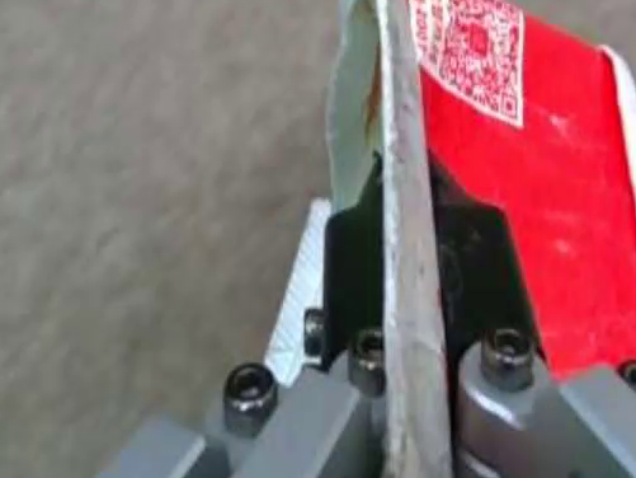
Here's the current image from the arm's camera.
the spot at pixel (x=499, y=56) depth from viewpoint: 16 cm
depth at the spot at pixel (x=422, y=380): 10 cm
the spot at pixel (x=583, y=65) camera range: 17 cm
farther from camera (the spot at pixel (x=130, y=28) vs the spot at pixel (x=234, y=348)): the spot at pixel (x=130, y=28)
